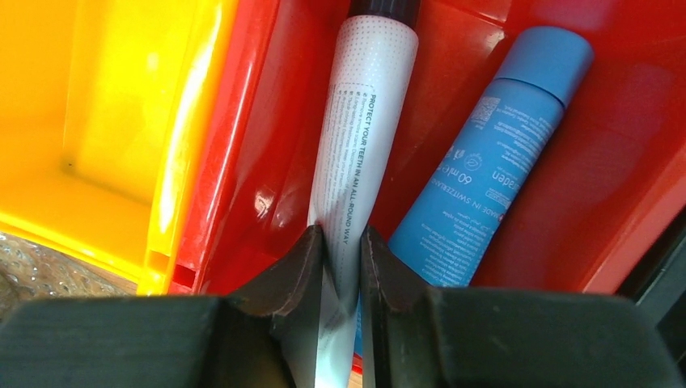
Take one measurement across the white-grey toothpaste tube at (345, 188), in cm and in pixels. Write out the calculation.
Physical span: about 2.4 cm
Edges: (313, 182), (376, 195)
Span in pixels = sqrt((376 - 313)^2 + (195 - 182)^2) = 64 px
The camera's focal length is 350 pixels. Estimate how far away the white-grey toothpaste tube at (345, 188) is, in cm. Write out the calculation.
Distance = focal length * physical span / span in pixels = 350 * 2.4 / 64 = 13.1 cm
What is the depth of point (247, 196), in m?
0.12
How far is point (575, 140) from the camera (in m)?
0.13
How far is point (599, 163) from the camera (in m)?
0.11
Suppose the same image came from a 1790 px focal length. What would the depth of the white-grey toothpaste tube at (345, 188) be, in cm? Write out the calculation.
Distance = focal length * physical span / span in pixels = 1790 * 2.4 / 64 = 67.1 cm
